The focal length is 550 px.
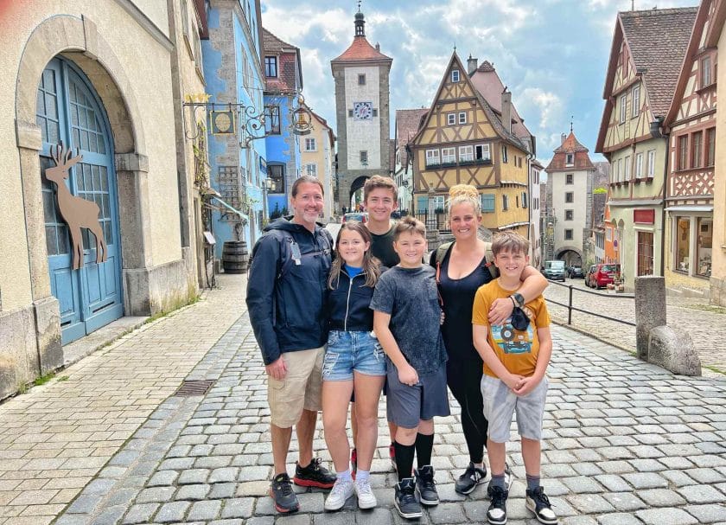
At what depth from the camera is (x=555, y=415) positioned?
4.80m

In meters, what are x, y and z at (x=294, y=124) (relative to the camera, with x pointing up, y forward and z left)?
(4.03, 16.08, 2.01)

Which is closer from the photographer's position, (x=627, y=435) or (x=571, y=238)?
(x=627, y=435)

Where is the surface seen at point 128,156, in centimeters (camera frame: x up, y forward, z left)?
(170, 876, 375)

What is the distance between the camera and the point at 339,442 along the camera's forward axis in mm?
3258

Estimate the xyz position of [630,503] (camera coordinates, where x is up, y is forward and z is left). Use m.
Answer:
(-1.44, 3.28, -1.60)

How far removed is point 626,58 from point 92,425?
81.7ft

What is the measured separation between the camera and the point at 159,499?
3400mm

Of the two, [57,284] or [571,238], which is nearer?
[57,284]

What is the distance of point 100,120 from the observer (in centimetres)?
848

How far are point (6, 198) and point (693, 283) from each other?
18748 mm

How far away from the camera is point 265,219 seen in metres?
28.9

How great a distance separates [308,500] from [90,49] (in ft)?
21.6

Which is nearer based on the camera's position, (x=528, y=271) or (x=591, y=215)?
(x=528, y=271)

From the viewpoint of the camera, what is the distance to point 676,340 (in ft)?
20.0

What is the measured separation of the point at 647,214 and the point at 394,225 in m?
20.8

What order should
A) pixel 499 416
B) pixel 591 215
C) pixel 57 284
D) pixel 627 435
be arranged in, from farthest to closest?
pixel 591 215 > pixel 57 284 > pixel 627 435 > pixel 499 416

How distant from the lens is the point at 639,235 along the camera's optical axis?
22828 millimetres

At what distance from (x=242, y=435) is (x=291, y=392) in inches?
55.7

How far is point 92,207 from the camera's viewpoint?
24.5 feet

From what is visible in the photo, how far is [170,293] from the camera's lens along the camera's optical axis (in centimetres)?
1020

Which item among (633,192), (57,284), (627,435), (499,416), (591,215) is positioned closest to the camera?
(499,416)

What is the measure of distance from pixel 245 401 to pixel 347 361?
2.43 metres
